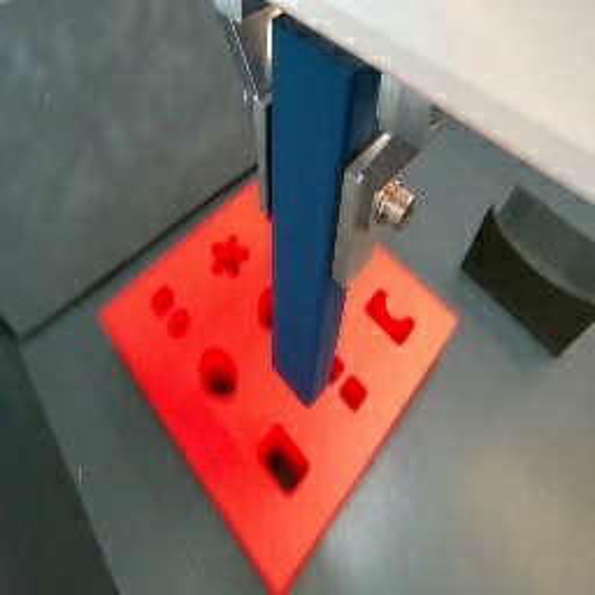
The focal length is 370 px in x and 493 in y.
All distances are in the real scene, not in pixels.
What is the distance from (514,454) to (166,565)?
1.018 ft

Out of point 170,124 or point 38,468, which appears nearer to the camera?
point 38,468

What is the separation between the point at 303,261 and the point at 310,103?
5.1 cm

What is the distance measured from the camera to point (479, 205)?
0.468m

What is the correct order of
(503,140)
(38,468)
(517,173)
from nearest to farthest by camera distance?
(503,140)
(38,468)
(517,173)

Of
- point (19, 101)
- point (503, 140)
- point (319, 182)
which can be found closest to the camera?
point (503, 140)

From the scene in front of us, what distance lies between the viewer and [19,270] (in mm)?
351

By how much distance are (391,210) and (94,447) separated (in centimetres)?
31.4

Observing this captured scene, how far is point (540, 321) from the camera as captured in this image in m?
0.371

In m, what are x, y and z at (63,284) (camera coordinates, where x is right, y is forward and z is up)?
(-0.234, 0.372, 0.012)

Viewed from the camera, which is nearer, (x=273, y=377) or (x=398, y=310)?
(x=273, y=377)

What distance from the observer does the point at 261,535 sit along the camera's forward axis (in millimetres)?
251

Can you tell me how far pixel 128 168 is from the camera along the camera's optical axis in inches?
15.54

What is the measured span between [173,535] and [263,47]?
0.919ft

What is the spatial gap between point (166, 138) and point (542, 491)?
18.06 inches

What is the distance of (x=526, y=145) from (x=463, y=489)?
0.310 meters

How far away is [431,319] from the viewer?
329mm

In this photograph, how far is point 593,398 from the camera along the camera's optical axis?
356 millimetres

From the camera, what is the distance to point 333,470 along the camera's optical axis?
0.886ft

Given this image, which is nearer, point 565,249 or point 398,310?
point 398,310

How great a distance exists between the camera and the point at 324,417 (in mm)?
288

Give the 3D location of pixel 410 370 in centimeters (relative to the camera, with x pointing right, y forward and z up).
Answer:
(10.1, 30.7, -4.5)

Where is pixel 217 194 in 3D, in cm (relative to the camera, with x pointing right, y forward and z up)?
(-9.2, 45.7, 10.0)
